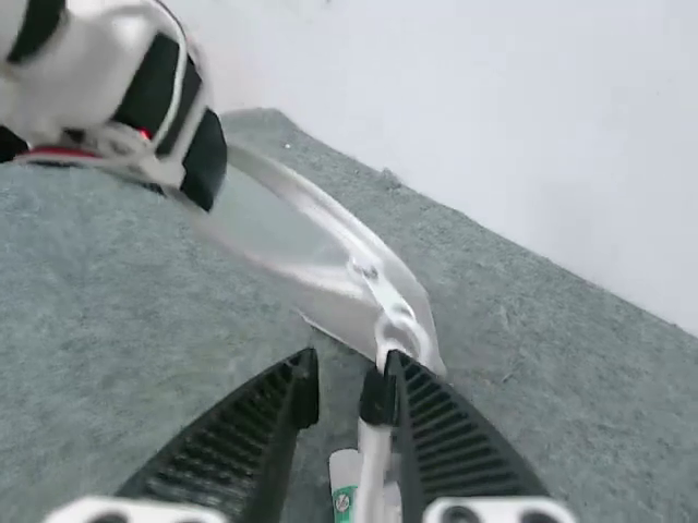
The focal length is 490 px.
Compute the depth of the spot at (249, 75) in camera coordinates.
Approx. 70.5cm.
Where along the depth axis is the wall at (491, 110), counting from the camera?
Approx. 47.4cm.
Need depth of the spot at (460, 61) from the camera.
Approx. 47.8cm.
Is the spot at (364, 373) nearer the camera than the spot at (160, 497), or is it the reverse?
The spot at (160, 497).
